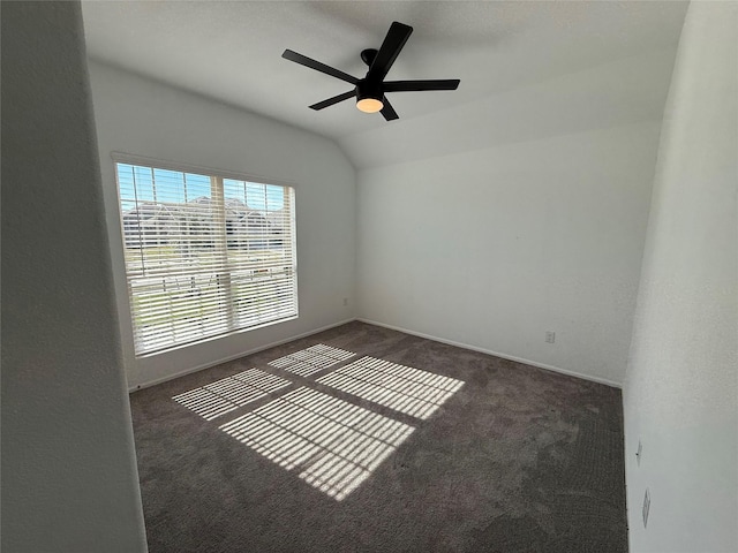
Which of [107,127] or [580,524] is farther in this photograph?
[107,127]

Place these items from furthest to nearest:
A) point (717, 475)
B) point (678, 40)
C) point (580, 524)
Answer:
1. point (678, 40)
2. point (580, 524)
3. point (717, 475)

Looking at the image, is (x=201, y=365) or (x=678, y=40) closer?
(x=678, y=40)

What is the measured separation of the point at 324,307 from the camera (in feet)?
14.6

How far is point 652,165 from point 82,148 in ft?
11.8

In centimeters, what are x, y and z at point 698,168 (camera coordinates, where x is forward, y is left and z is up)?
(115, -121, 39)

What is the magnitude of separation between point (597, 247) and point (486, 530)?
100 inches

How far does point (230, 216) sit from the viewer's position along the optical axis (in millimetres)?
3275

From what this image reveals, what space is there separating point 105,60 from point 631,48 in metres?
3.73

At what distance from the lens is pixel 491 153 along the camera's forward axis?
11.2ft

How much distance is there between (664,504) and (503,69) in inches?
107

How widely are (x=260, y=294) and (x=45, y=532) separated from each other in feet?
10.6

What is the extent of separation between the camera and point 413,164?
4.05 metres

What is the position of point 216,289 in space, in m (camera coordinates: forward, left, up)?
(3.27, 1.59, -0.14)

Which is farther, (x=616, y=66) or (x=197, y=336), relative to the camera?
(x=197, y=336)

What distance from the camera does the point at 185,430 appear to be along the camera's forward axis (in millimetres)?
2252

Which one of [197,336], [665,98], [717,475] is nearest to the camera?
[717,475]

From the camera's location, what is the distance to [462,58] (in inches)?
89.3

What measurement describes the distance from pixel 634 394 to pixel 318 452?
2.10 meters

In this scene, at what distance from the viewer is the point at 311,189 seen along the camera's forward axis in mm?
4020

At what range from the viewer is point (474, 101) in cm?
296

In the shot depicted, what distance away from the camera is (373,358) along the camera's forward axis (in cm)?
351

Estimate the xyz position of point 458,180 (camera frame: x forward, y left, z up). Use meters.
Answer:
(3.70, -1.05, 1.13)
